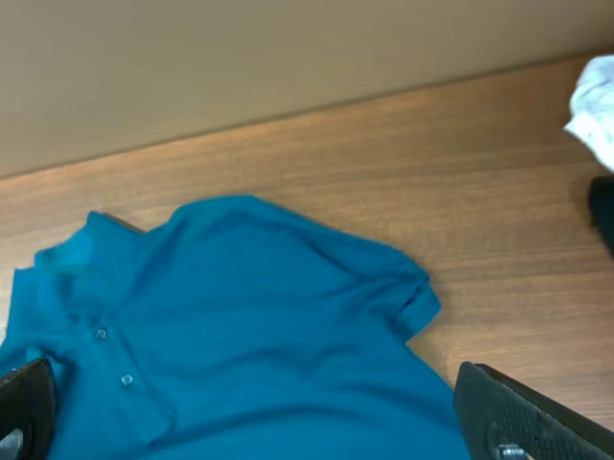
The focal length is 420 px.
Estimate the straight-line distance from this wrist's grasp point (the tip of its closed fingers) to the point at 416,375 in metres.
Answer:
0.329

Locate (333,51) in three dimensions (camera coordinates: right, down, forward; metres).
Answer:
(0.026, -0.187, 0.438)

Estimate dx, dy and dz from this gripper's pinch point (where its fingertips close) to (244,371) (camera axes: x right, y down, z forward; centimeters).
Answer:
(-5.2, 10.5, 31.1)

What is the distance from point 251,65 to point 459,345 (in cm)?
34.9

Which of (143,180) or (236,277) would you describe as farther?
(143,180)

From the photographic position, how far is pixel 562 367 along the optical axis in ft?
1.276

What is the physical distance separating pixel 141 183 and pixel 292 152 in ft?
0.658

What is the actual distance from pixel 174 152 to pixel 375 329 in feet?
1.106

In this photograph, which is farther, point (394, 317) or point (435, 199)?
point (435, 199)

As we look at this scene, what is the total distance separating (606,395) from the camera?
37.7 centimetres

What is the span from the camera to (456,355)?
40.2cm

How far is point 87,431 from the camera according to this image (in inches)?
16.07

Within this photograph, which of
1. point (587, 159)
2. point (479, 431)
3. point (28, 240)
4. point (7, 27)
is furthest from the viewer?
point (28, 240)

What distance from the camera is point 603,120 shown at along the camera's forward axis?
45.7 cm

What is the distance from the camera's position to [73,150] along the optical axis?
1.718ft

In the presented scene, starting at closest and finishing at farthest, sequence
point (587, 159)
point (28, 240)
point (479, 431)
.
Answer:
point (479, 431) < point (587, 159) < point (28, 240)

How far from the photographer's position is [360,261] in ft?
1.419

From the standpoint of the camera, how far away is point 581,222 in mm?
436

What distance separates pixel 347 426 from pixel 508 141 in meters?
0.347

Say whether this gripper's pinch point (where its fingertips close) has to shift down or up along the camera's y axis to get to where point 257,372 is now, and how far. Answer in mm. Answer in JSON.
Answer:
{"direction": "down", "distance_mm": 105}

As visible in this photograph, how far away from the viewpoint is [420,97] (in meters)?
0.517

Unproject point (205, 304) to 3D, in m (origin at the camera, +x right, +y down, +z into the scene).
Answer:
(-0.110, 0.081, 0.440)

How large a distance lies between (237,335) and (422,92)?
361mm

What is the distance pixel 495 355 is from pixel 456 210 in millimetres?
150

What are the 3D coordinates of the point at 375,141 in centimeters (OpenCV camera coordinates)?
(8.0, -10.5, 50.2)

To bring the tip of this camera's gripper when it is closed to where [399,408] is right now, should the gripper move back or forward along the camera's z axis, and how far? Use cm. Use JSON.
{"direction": "forward", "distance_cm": 28.9}

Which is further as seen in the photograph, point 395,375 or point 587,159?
point 587,159
